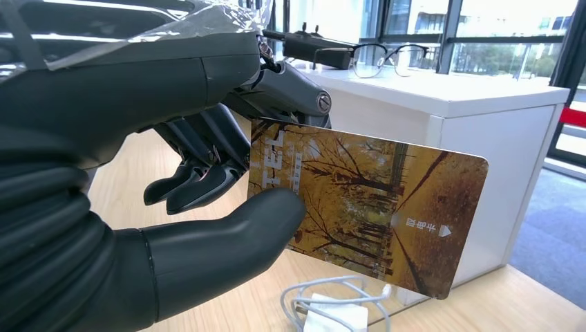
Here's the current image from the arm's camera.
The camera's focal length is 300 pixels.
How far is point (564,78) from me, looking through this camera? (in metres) 2.323
